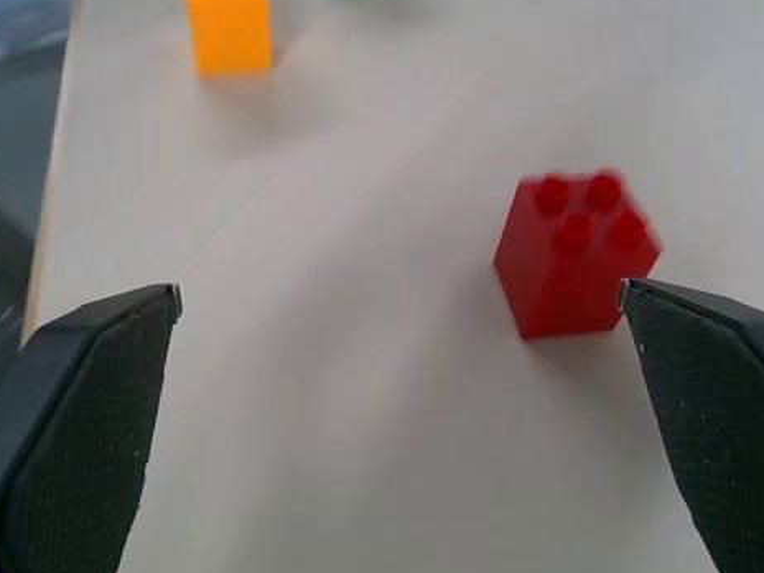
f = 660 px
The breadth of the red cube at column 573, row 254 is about 0.049 m.
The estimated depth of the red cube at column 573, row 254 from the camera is 0.168 m.
